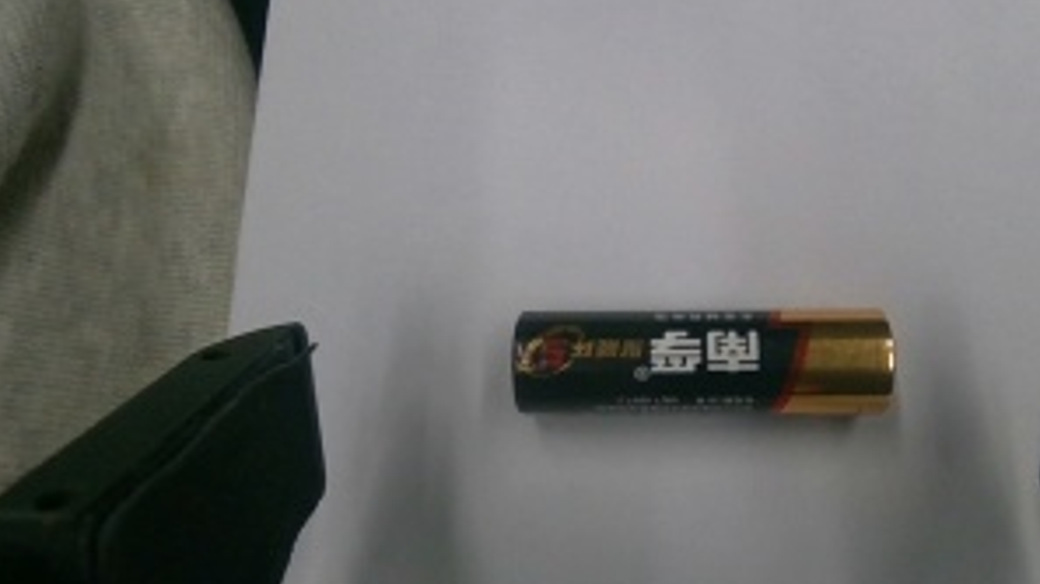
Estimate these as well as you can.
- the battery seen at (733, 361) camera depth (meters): 0.097
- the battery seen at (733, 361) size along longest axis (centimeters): 4.9
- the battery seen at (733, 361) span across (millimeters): 13
